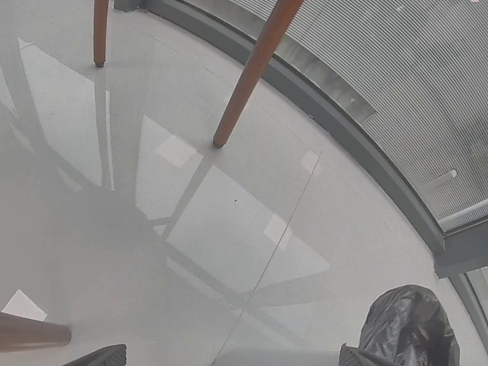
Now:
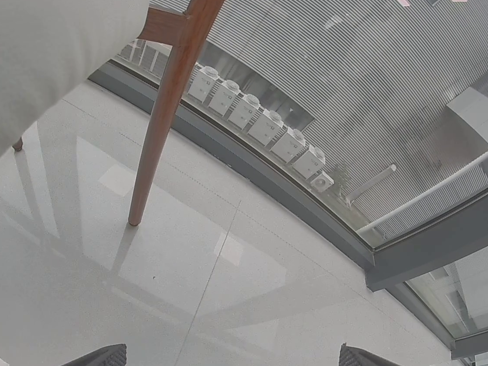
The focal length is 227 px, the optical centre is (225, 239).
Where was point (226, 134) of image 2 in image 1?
[314, 88]
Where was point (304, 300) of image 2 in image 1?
[381, 266]
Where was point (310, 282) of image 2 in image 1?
[387, 250]
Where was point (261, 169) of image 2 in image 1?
[345, 126]
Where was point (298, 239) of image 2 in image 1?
[377, 205]
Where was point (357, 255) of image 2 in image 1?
[430, 236]
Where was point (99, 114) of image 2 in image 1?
[187, 52]
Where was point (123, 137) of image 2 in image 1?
[211, 73]
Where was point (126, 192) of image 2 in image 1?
[215, 118]
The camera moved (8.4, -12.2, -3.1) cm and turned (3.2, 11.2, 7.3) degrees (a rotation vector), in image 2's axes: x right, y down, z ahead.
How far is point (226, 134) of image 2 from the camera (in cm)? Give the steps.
In image 1: (314, 88)
Lens distortion: too large to triangulate
Depth by eye ≈ 70.7 cm
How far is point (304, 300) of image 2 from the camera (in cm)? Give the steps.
In image 1: (381, 266)
Lens distortion: too large to triangulate
Depth by eye ≈ 63.2 cm
